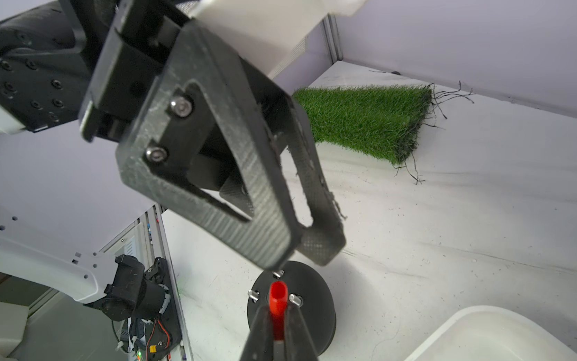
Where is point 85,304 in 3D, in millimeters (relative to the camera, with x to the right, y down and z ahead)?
(-334, 189, 359)

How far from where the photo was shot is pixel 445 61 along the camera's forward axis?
527 millimetres

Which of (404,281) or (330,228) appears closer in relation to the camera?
(330,228)

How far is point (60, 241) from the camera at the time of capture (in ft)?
1.055

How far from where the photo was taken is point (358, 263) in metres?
0.383

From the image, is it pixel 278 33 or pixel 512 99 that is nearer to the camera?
pixel 278 33

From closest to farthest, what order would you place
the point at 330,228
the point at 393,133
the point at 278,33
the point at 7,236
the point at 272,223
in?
the point at 272,223
the point at 330,228
the point at 278,33
the point at 7,236
the point at 393,133

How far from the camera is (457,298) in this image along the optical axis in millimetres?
314

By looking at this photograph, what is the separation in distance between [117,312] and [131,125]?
443 millimetres

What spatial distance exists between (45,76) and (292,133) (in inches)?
6.25

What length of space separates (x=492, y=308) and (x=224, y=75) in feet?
1.056

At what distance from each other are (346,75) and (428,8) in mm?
240

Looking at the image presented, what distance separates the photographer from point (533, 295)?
29.1cm

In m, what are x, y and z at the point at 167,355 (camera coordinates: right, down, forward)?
(-0.225, 0.302, 0.414)

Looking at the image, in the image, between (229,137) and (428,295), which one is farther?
(428,295)

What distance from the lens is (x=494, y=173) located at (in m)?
0.387

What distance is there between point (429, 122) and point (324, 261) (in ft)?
1.614

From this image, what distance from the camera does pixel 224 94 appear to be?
0.244 ft

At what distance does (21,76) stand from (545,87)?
0.668 metres

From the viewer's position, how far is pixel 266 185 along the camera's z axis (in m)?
0.069

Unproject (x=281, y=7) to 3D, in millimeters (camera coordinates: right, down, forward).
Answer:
(-4, -73, 107)

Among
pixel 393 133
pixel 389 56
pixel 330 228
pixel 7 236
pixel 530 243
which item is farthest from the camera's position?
pixel 389 56

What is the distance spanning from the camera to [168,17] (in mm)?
87
